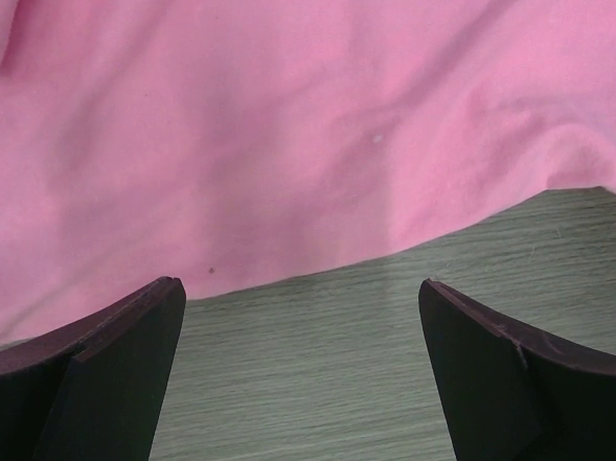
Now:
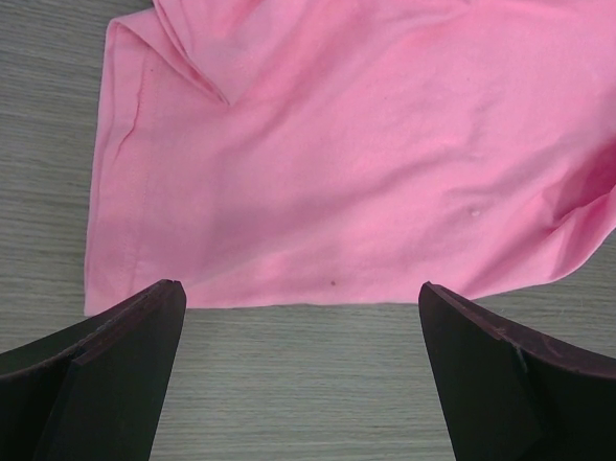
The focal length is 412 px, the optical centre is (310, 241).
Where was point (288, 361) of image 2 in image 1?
[181, 373]
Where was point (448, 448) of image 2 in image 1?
[411, 436]
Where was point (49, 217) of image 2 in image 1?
out of view
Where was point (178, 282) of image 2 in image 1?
on the gripper
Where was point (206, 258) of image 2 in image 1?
[43, 278]
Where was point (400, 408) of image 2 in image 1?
[337, 402]
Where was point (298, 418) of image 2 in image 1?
[213, 433]
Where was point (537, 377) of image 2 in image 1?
on the gripper
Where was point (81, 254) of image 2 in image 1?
out of view
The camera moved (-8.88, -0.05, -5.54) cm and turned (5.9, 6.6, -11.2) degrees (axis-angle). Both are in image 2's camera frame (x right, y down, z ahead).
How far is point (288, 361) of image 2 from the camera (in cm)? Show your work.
Same point in image 1: (181, 373)
Lens distortion: small
With the camera's turn undone = (181, 373) rotated by (-5.9, -6.6, 11.2) degrees = (91, 394)
Shift in x = 91 - 288 = -197 px
Pixels from centre = 91 - 310 = -219 px
Depth = (focal length * move right - pixels from centre * move ahead) / shift = (412 * (-8.88) - (-219) * (-5.54)) / (-197) = (-3658.56 - 1213.26) / (-197) = -4871.82 / (-197) = 24.7 cm
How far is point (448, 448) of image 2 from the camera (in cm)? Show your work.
Same point in image 1: (411, 436)
Lens distortion: small
With the camera's turn undone = (411, 436) rotated by (-5.9, -6.6, 11.2) degrees = (321, 499)
Shift in x = 321 - 448 = -127 px
Pixels from centre = 321 - 310 = 11 px
Depth = (focal length * move right - pixels from centre * move ahead) / shift = (412 * (-8.88) - 11 * (-5.54)) / (-127) = (-3658.56 - (-60.94)) / (-127) = -3597.62 / (-127) = 28.3 cm
